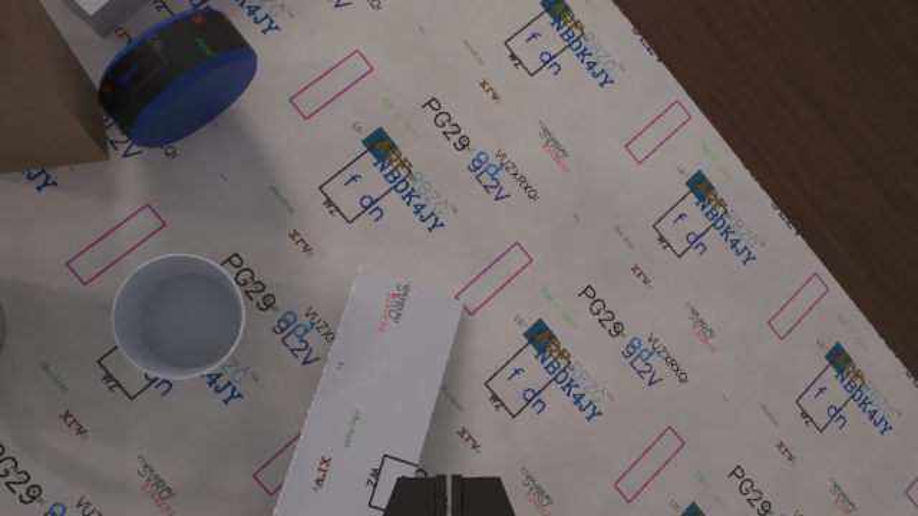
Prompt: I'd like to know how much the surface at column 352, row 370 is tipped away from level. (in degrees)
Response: 10

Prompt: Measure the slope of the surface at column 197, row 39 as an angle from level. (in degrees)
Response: 20

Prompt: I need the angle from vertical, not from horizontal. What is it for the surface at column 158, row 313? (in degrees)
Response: 90

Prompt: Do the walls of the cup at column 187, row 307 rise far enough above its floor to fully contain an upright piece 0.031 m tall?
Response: yes

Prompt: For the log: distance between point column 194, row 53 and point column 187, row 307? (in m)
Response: 0.150

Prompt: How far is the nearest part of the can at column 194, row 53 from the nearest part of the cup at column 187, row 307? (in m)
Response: 0.066

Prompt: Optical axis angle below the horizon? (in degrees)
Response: 74

